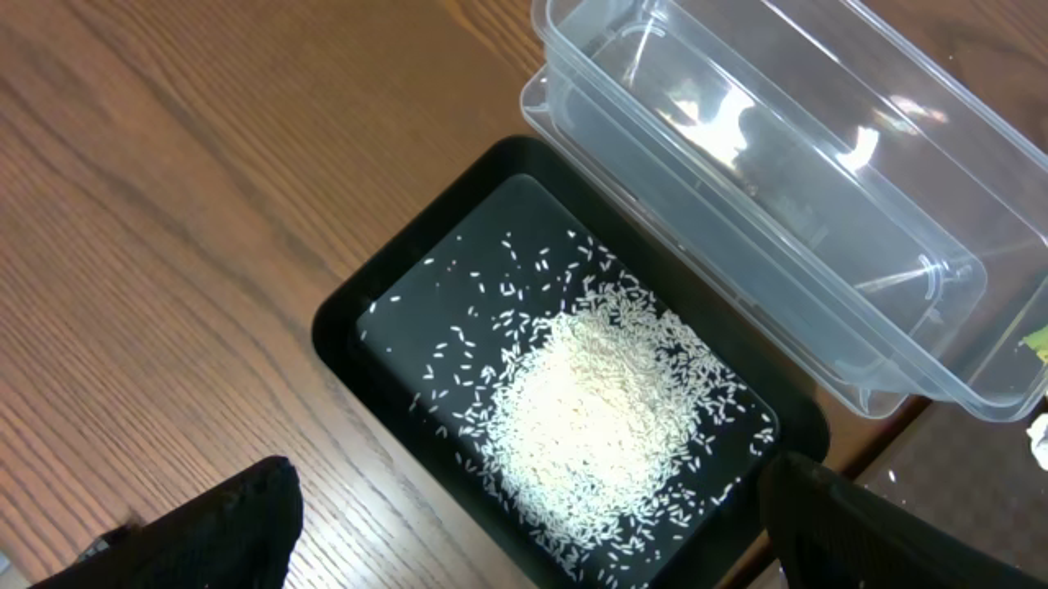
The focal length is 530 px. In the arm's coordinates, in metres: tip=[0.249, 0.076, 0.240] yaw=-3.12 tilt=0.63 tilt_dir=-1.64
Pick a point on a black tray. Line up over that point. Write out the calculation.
Black tray: at (416, 292)
Spot straight below the gripper: (501, 414)
Gap right in the picture ≈ -0.056 m
Gap up in the picture ≈ 0.077 m
Picture right, in the arm's axes = (cos(yaw), sin(yaw)) = (cos(-3.12), sin(-3.12)) = (-1.000, -0.022)
Picture up, in the arm's axes = (-sin(yaw), cos(yaw)) = (0.022, -1.000)
Move = gap right * picture right + gap up * picture up = -0.056 * (-1.000, -0.022) + 0.077 * (0.022, -1.000) = (0.058, -0.076) m
Goal = tip + move = (0.249, 0.076) + (0.058, -0.076) = (0.307, 0.000) m
Distance to move = sqrt(0.058^2 + (-0.076)^2) = 0.096 m
Lined up before the move (within 0.02 m)? 0.096 >= 0.02, so no
